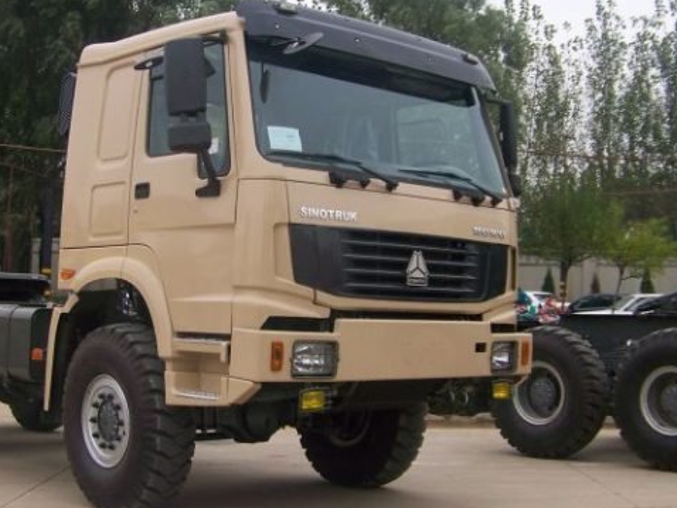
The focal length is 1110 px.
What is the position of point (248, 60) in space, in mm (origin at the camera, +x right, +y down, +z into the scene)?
(-530, -1144, 6507)

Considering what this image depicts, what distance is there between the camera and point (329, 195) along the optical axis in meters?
6.41

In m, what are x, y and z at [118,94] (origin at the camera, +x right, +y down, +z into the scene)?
(-1.48, -1.08, 7.37)

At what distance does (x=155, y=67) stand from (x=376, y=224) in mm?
1814

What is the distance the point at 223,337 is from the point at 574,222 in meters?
30.3

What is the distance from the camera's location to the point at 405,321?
6627mm

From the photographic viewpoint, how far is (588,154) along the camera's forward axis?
1509 inches

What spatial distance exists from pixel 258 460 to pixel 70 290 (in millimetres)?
3209

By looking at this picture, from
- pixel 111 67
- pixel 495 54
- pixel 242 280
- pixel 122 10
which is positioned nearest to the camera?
pixel 242 280

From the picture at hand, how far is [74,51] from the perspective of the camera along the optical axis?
26487 millimetres

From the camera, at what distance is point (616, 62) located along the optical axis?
39902 mm

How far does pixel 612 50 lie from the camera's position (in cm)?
3989

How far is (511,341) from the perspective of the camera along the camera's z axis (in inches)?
288

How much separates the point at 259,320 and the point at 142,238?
1.20 meters

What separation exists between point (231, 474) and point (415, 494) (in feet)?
5.36

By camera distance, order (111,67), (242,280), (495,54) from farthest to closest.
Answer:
(495,54), (111,67), (242,280)

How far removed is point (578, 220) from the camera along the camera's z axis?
35397mm

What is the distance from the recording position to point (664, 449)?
31.1ft

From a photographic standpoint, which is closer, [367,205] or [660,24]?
[367,205]

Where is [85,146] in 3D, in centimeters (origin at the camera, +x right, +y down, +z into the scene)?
(-174, -74, 754)

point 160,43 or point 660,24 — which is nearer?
point 160,43

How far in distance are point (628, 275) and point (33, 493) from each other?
3576 cm

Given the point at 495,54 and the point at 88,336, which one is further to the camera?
the point at 495,54
